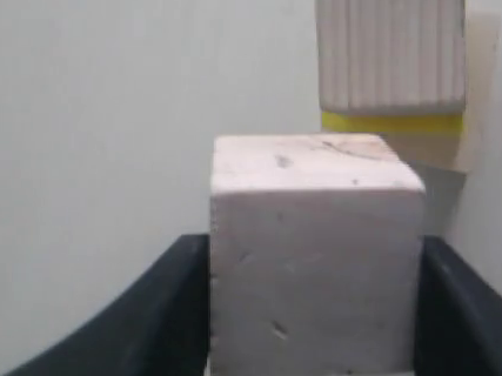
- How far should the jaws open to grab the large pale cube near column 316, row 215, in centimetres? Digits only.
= 3.9
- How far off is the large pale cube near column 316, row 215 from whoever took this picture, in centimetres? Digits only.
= 10.7
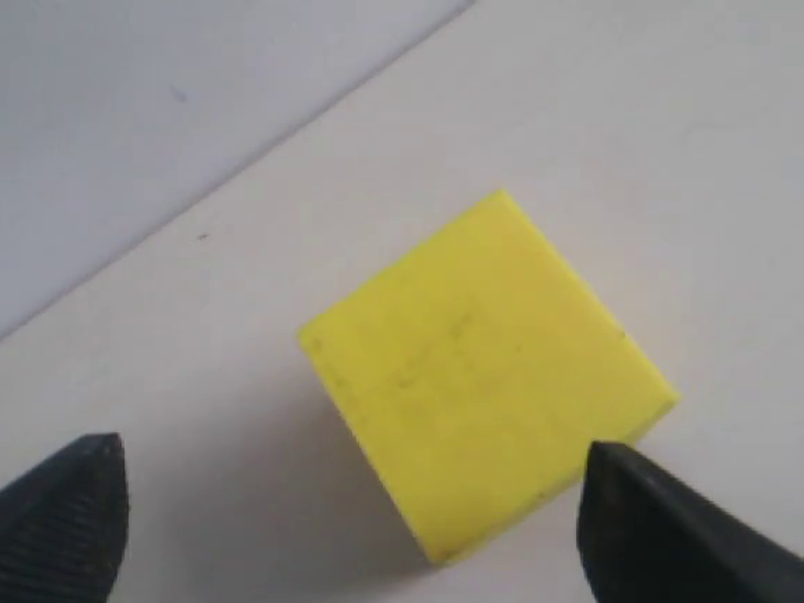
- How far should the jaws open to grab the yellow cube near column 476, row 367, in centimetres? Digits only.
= 5.8
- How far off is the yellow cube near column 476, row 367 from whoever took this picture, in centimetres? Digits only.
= 14.6
